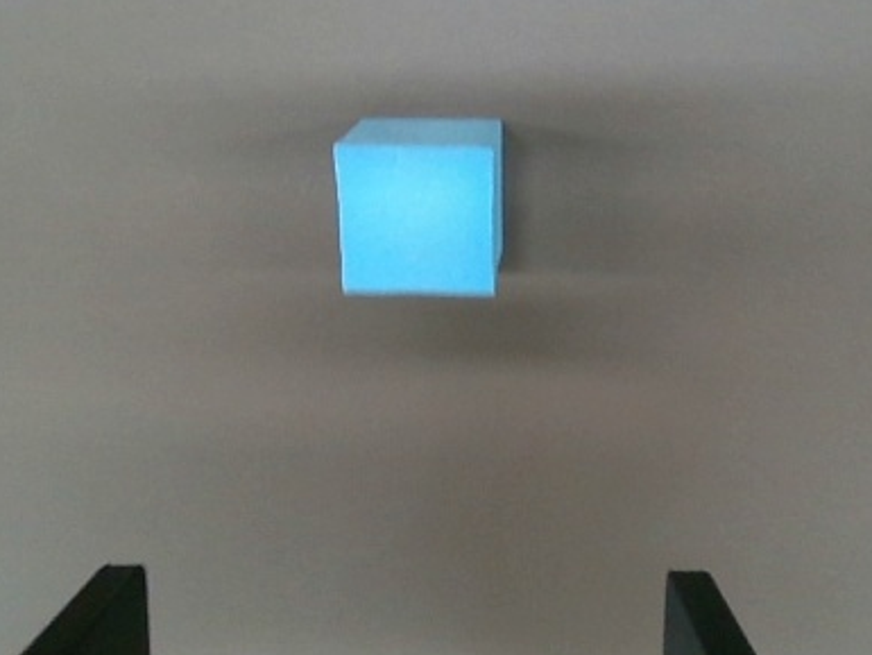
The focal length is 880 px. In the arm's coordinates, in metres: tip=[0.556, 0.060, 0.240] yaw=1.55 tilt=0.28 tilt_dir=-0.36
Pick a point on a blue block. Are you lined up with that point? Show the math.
Blue block: pixel (417, 205)
Going straight down, the gripper lands at: (484, 237)
Gap right in the image ≈ -0.026 m
Gap up in the image ≈ 0.013 m
Image right, in the arm's axes = (cos(yaw), sin(yaw)) = (cos(1.55), sin(1.55)) = (0.021, 1.000)
Image up, in the arm's axes = (-sin(yaw), cos(yaw)) = (-1.000, 0.021)
Move = gap right * image right + gap up * image up = -0.026 * (0.021, 1.000) + 0.013 * (-1.000, 0.021) = (-0.014, -0.026) m
Goal = tip + move = (0.556, 0.060) + (-0.014, -0.026) = (0.542, 0.034) m
Distance to move = sqrt((-0.014)^2 + (-0.026)^2) = 0.030 m
Lined up (within 0.02 m)? 0.030 >= 0.02, so no
